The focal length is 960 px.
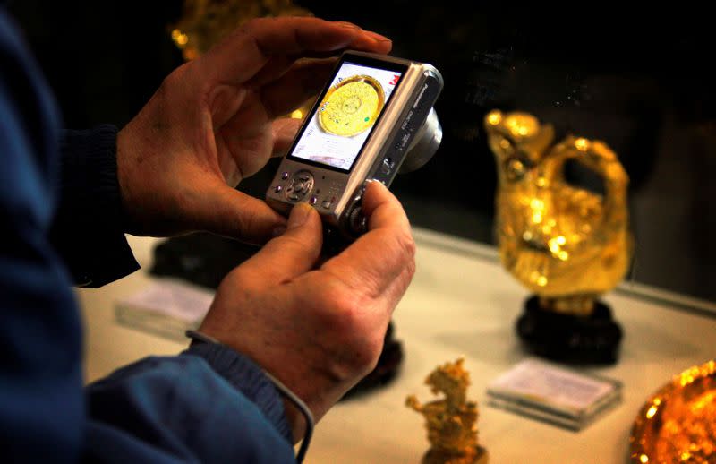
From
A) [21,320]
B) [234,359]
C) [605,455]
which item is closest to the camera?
[21,320]

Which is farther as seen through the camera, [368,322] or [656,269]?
[656,269]

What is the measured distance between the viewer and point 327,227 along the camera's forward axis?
0.51 metres

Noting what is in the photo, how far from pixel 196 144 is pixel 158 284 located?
0.54m

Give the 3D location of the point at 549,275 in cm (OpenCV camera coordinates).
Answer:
(18, 4, 92)

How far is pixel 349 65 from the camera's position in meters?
0.56

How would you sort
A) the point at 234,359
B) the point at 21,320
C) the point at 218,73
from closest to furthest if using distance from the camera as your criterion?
1. the point at 21,320
2. the point at 234,359
3. the point at 218,73

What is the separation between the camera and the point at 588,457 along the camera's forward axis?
744 mm

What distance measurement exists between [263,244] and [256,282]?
119mm

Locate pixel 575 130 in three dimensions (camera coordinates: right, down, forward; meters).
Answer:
(0.19, -0.09, 0.85)

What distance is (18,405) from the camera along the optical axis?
0.27 meters

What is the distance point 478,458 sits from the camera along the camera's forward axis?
2.41 feet

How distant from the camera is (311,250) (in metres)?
0.47

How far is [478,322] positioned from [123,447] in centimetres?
70

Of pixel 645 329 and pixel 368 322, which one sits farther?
pixel 645 329

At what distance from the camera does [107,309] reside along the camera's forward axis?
105cm

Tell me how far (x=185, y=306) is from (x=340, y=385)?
61 centimetres

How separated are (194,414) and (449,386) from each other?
1.28 feet

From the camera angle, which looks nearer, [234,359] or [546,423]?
[234,359]

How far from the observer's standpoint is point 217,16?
98cm

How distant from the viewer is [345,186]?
0.51 metres

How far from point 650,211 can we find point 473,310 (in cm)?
29

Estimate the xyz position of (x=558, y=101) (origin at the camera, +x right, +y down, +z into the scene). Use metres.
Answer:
(0.13, -0.08, 0.60)
